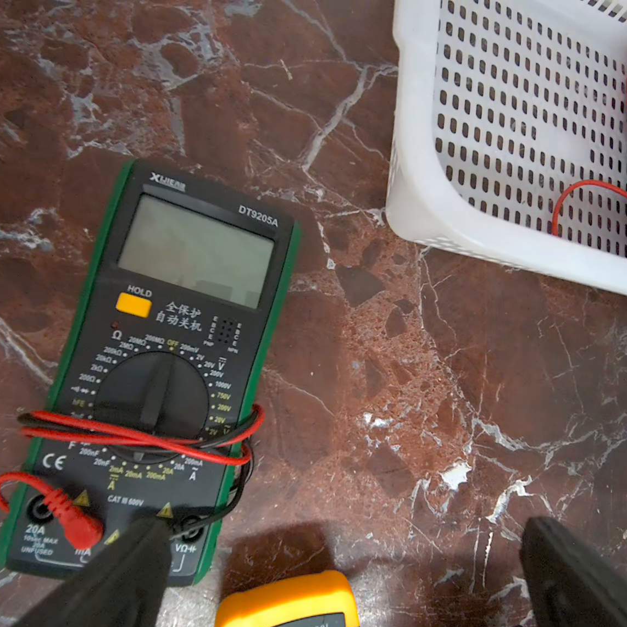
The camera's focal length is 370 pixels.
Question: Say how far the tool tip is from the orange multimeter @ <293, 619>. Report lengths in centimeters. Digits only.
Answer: 11.2

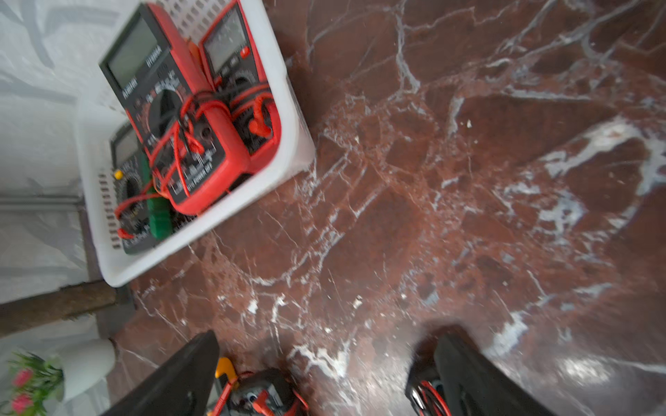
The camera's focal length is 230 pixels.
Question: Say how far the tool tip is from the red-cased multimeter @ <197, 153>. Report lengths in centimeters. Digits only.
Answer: 18.3

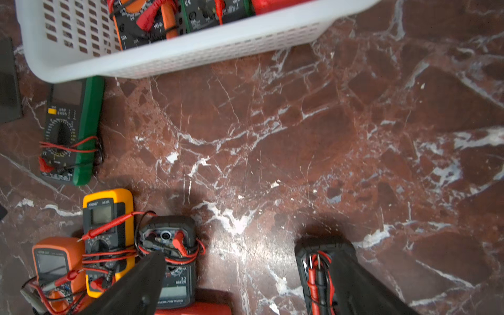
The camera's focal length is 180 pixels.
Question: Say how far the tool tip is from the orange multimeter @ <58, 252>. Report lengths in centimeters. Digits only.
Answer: 35.2

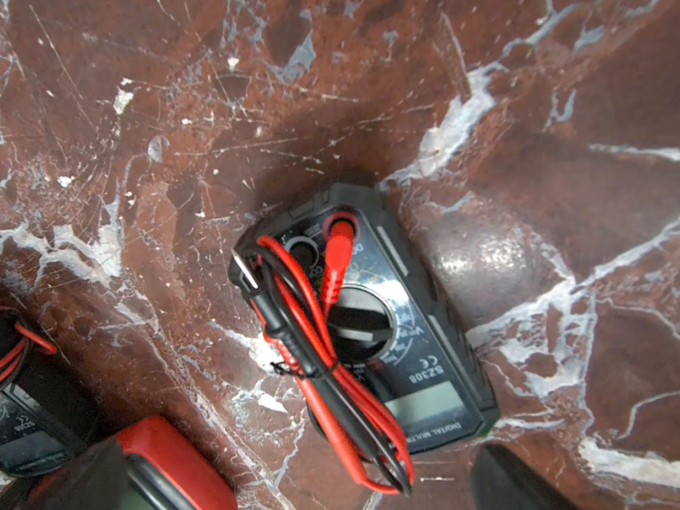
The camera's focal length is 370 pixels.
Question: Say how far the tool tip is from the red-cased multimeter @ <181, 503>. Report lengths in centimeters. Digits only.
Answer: 16.2

